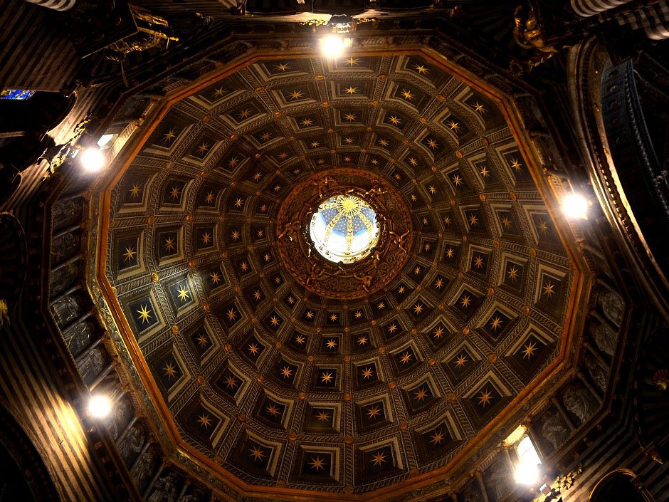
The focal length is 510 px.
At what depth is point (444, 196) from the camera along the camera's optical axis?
24466 mm

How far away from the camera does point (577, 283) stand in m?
18.2

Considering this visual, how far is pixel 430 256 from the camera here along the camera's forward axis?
26.0m

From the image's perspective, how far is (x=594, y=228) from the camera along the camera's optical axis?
1564 centimetres

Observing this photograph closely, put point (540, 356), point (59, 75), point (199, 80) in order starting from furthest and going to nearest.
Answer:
point (540, 356) > point (199, 80) > point (59, 75)

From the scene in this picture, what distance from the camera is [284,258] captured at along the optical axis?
26.9 meters

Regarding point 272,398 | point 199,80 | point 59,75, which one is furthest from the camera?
point 272,398

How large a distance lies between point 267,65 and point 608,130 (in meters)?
11.2

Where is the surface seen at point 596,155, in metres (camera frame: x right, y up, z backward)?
(7.22, 2.64, -14.15)

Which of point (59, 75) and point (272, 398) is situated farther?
point (272, 398)

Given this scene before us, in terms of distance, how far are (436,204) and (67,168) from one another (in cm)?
1648

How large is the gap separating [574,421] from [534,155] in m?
8.82

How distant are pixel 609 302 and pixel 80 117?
668 inches

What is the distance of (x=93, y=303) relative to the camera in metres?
18.2

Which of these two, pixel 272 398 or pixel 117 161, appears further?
pixel 272 398

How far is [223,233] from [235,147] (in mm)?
4574

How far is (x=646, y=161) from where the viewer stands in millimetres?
14633

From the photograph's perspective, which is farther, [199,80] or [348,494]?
[348,494]

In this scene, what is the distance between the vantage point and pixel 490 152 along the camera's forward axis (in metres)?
20.3

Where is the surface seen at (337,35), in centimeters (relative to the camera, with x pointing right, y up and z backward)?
(9, 624, -1459)

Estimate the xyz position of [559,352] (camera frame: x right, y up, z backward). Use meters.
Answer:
(8.27, -3.73, -18.97)

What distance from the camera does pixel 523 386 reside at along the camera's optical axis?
20323mm

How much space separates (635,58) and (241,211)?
1818 centimetres
